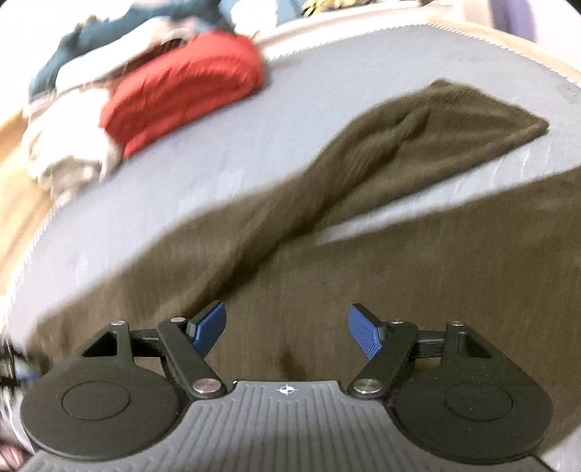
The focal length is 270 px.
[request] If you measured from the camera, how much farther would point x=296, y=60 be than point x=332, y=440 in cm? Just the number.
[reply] 97.4
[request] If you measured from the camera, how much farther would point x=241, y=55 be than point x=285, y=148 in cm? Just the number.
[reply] 19.2
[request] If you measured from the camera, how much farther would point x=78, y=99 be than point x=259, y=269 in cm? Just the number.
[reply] 43.3
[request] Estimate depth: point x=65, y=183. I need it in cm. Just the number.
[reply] 91.6
